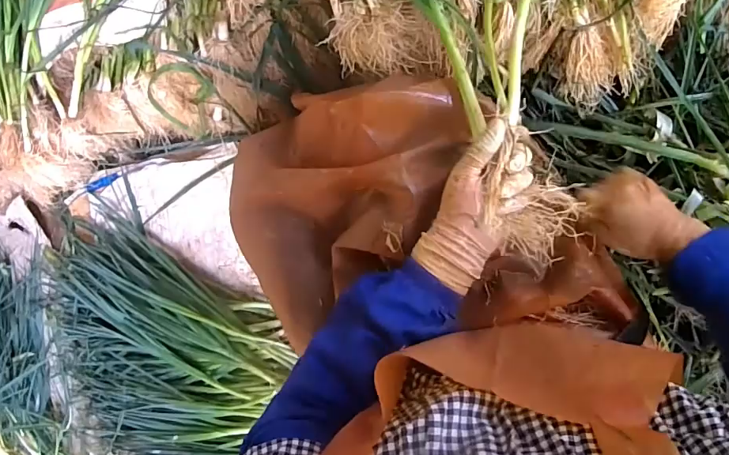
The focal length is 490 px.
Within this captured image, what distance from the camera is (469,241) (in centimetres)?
42.4

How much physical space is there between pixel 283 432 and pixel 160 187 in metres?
0.75

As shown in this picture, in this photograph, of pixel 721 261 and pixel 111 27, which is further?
pixel 111 27

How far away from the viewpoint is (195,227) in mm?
971

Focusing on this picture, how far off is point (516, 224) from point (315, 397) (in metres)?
0.24

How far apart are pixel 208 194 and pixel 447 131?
0.63 metres

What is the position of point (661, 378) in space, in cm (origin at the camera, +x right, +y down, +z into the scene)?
(19.4, 10.9, 27.2)

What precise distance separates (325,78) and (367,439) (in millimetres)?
529

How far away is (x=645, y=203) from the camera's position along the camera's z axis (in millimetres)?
426

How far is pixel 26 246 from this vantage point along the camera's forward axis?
1.20 meters

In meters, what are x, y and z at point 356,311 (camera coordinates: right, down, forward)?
(-0.008, 0.077, 0.441)

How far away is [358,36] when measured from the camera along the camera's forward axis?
496 millimetres

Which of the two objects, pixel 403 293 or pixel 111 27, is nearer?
pixel 403 293

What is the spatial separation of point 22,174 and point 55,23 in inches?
10.16

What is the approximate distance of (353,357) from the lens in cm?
40.3

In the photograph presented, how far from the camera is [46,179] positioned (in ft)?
2.33

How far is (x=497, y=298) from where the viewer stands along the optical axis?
46.2cm

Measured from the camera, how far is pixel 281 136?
23.50 inches

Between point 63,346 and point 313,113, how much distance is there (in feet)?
3.75

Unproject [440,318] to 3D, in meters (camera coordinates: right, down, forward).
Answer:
(0.065, 0.082, 0.422)
